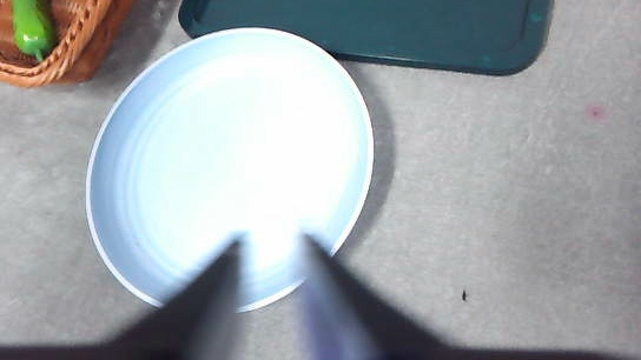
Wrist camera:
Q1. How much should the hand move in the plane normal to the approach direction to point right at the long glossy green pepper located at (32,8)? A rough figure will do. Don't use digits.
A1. Left nineteen centimetres and up two centimetres

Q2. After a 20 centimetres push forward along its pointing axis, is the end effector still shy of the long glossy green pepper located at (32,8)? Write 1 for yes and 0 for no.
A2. 1

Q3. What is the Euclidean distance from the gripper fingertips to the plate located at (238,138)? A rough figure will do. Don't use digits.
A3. Twenty-six centimetres

